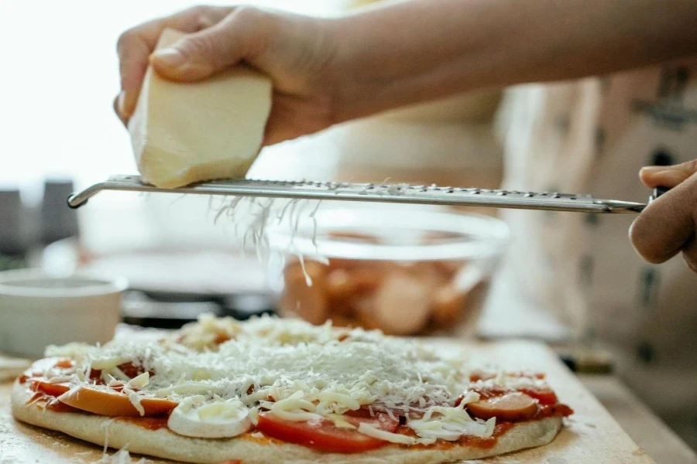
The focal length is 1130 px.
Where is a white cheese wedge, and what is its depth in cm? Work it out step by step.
Location: (198, 125)
Edges: (133, 150), (271, 93)
Span in pixels = √((271 - 133)² + (150 - 93)²) = 149 px
Physical span ≈ 7.7 cm
Depth = focal length · physical span / span in pixels = 1130 · 7.7 / 149 = 58.4 cm
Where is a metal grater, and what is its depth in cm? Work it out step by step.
Location: (365, 194)
Edges: (73, 194), (654, 199)
Span in pixels = √((654 - 73)² + (199 - 194)²) = 581 px
Physical span ≈ 27.2 cm
Depth = focal length · physical span / span in pixels = 1130 · 27.2 / 581 = 52.9 cm
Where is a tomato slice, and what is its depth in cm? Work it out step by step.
Location: (326, 432)
Edges: (256, 428), (394, 431)
Span in pixels = √((394 - 256)² + (431 - 428)²) = 138 px
Physical span ≈ 6.0 cm
Depth = focal length · physical span / span in pixels = 1130 · 6.0 / 138 = 49.1 cm
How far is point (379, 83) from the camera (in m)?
0.686
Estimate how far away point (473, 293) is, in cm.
75.6
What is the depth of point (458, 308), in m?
0.749
